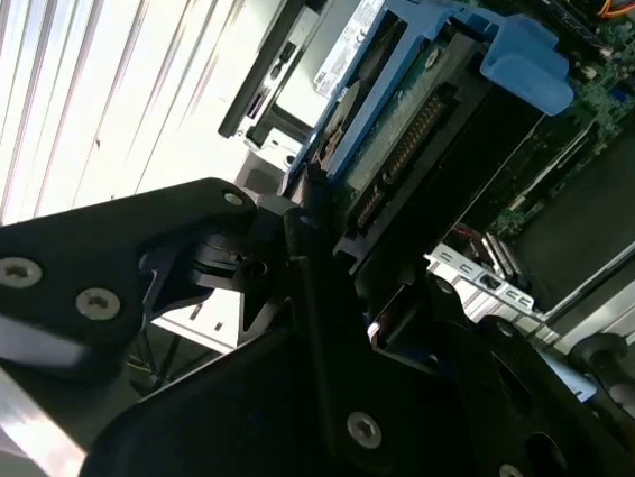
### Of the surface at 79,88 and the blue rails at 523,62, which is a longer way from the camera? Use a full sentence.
Of the pair the surface at 79,88 and the blue rails at 523,62, the one farther out is the surface at 79,88.

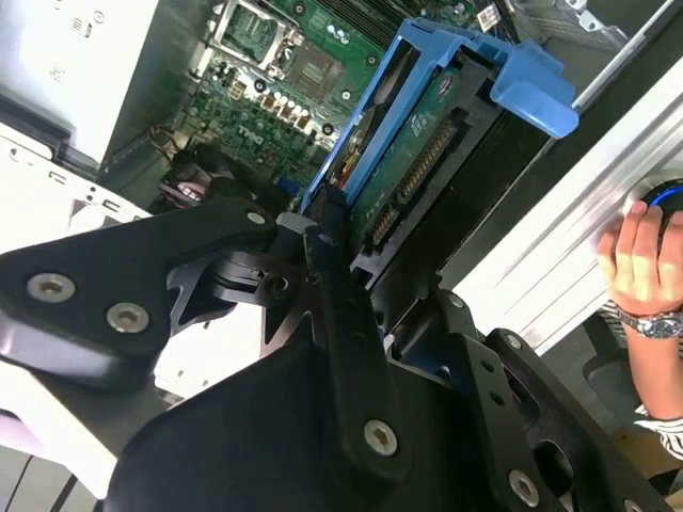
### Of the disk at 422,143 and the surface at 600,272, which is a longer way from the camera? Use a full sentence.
Of the pair the disk at 422,143 and the surface at 600,272, the one farther out is the surface at 600,272.

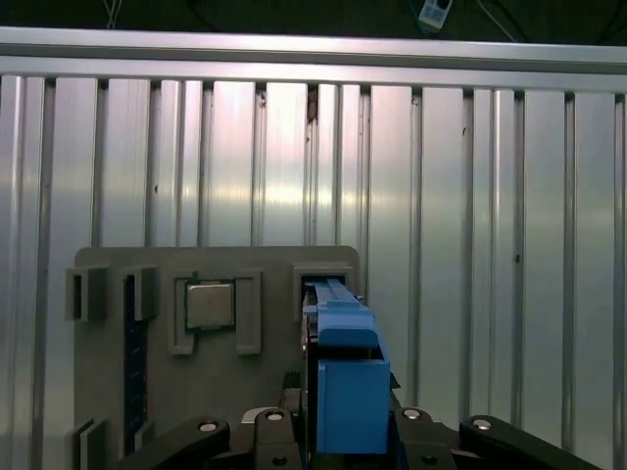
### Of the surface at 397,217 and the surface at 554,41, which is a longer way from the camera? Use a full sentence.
Of the pair the surface at 397,217 and the surface at 554,41, the one farther out is the surface at 554,41.

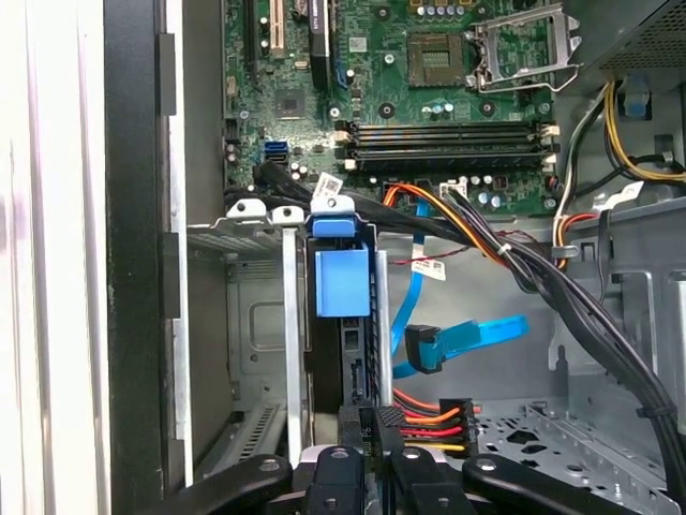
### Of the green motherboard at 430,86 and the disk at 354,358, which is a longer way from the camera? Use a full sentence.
Of the pair the green motherboard at 430,86 and the disk at 354,358, the one farther out is the green motherboard.

